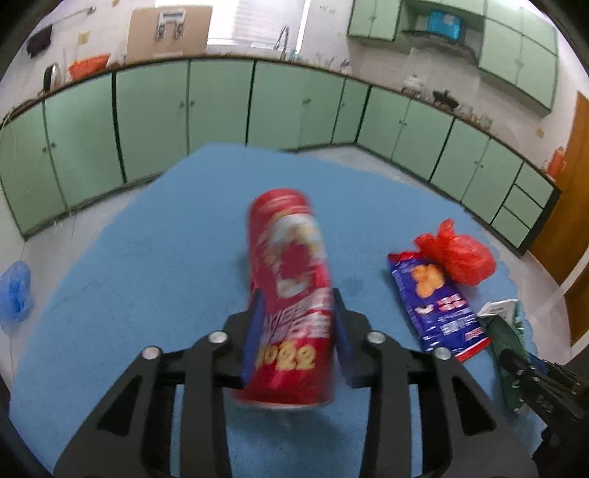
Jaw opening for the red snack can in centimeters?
4 cm

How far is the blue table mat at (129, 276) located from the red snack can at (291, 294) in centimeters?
16 cm

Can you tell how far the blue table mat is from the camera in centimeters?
16 cm

